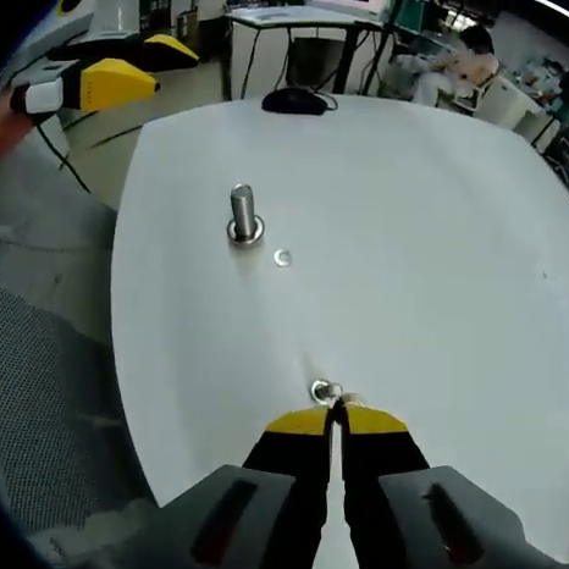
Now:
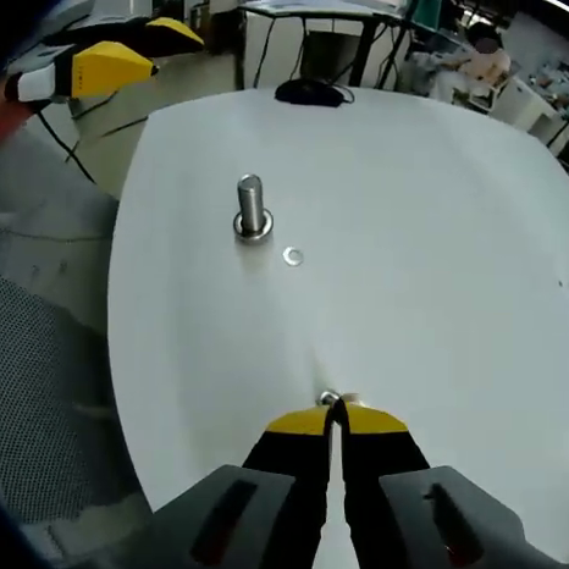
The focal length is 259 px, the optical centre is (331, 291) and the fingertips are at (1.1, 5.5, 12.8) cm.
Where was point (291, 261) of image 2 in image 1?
[281, 262]
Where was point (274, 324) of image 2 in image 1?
[268, 322]
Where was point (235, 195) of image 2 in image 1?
[228, 204]
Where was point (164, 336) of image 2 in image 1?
[165, 338]
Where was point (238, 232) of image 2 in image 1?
[232, 237]
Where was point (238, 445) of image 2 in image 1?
[239, 445]
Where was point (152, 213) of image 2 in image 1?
[149, 222]
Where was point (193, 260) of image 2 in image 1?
[190, 265]
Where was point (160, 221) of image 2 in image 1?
[158, 230]
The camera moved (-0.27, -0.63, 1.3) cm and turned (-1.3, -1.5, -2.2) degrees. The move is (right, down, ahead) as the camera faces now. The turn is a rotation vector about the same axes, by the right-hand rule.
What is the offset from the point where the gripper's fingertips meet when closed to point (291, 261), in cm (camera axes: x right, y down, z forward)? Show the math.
Match in image 1: (281, 262)
Lens distortion: small
With the camera's turn undone = (281, 262) rotated by (1.3, 1.5, 2.2) degrees = (289, 254)
Disparity in y = 254 - 261 = -7 px, too small to triangulate
Depth ≈ 22.3 cm
Right of the camera = (x - centre x) × depth / focal length = (291 - 331) × 22.3 / 259 = -3.4 cm
Down from the camera = (y - centre y) × depth / focal length = (261 - 291) × 22.3 / 259 = -2.6 cm
From the fingertips = (right, down, depth) - fingertips = (-3.4, -2.6, 22.3) - (1.1, 5.5, 12.8) = (-4.5, -8.1, 9.5) cm
Between the fingers? no
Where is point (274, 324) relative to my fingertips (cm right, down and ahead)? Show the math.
Match in image 1: (268, 322)
Lens distortion: small
With the camera's turn undone = (268, 322) rotated by (1.3, 1.5, 2.2) degrees = (274, 314)
Disparity in y = 314 - 324 = -10 px
Pixels from centre = 314 - 291 = 23 px
Depth = (focal length × move down - pixels from centre × move ahead) / disparity = (259 × (-0.63) - 23 × 1.3) / (-10) = (-163.17 - 29.9) / (-10) = -193.07 / (-10) = 19.3 cm
Right of the camera ≈ -4.4 cm
Down from the camera ≈ 2.5 cm
From the fingertips = (right, down, depth) - fingertips = (-4.4, 2.5, 19.3) - (1.1, 5.5, 12.8) = (-5.5, -3.0, 6.5) cm
Between the fingers? no
